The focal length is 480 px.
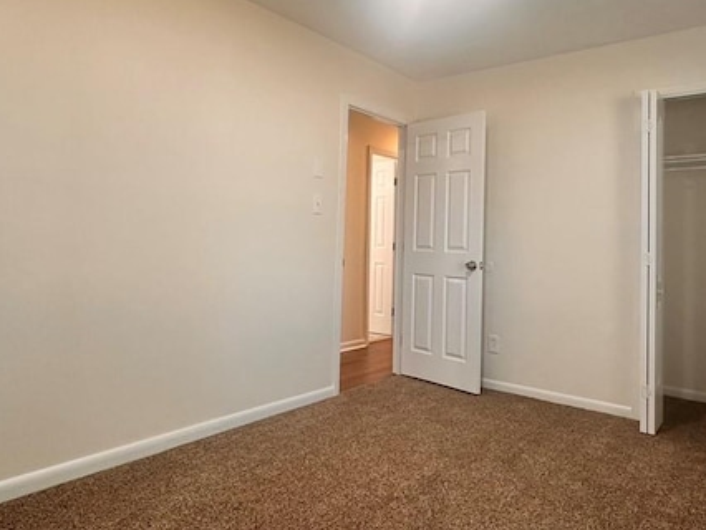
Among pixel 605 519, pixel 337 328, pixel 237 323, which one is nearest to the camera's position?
pixel 605 519

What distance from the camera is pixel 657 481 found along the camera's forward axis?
224 centimetres

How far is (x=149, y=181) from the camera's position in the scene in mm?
2546

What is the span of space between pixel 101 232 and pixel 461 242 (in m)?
2.37

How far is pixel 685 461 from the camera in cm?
243

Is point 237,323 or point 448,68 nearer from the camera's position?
point 237,323

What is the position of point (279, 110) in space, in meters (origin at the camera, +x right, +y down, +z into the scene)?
(-0.46, -1.00, 3.08)

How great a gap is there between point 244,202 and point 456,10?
171cm

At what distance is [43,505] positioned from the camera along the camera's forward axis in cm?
220

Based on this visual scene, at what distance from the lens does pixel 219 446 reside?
276 cm

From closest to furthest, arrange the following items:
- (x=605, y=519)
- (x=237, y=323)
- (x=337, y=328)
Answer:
(x=605, y=519) → (x=237, y=323) → (x=337, y=328)

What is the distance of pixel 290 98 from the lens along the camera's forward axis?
10.3 ft

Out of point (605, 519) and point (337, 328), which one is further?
point (337, 328)

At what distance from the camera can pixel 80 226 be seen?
234 centimetres

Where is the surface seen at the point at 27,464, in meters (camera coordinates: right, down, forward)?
(-1.35, 0.82, 2.29)

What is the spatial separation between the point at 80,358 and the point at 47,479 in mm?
505

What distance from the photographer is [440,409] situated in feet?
10.8

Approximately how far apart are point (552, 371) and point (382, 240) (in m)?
2.75

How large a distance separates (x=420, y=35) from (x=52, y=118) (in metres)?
2.17

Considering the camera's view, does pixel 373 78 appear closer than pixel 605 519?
No

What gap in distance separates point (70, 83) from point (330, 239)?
1746mm

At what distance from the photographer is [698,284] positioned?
3.36m

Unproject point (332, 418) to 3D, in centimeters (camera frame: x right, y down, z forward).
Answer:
(-11, 94, 313)
